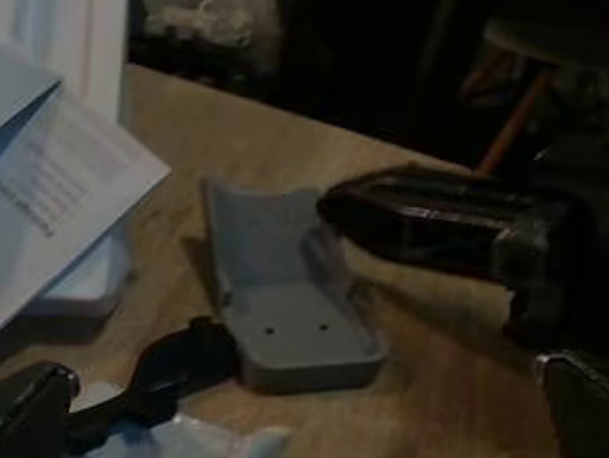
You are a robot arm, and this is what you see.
**Could you estimate how far the spot at x=91, y=393 is from the camera? (Unit: centimetres)**
22.5

**closest to cam between the spot at x=192, y=295 and the spot at x=493, y=241?**
spot at x=493, y=241

**Tell me how far into the scene the spot at x=466, y=395 sits, measured from the camera. (Unit: centimetres)**
26.2

**Who's farther from the camera here, the spot at x=377, y=387 or the spot at x=178, y=202?**
spot at x=178, y=202

**Distance, the spot at x=178, y=202 to the spot at x=493, y=241? (Unit: centimetres)**
13.2

**What distance is there between the spot at x=91, y=393 and the spot at x=156, y=291? (Unit: centimetres)**
5.4

**Say the depth of the spot at x=156, y=291. (Unit: centimetres)**
27.1

